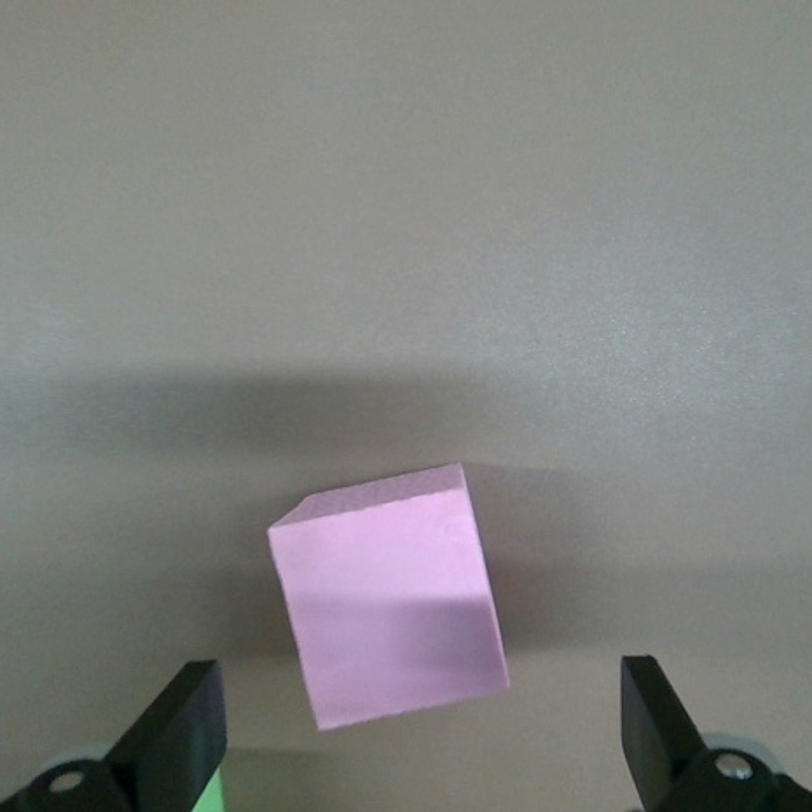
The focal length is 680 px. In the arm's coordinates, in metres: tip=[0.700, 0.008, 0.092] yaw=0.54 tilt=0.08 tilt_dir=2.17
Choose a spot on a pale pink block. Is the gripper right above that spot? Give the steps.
Pale pink block: pixel (378, 559)
Where the gripper would land: (431, 620)
Error right in the picture ≈ -0.016 m
Error up in the picture ≈ 0.018 m
Picture right, in the arm's axes = (cos(yaw), sin(yaw)) = (cos(0.54), sin(0.54)) = (0.858, 0.514)
Picture up, in the arm's axes = (-sin(yaw), cos(yaw)) = (-0.514, 0.858)
Move = error right × picture right + error up × picture up = -0.016 × (0.858, 0.514) + 0.018 × (-0.514, 0.858) = (-0.023, 0.007) m
New position = tip + move = (0.700, 0.008) + (-0.023, 0.007) = (0.677, 0.015) m
Length of the move = √((-0.023)² + 0.007²) = 0.024 m
Lined up (within 0.02 m)? 0.024 ≥ 0.02, so no
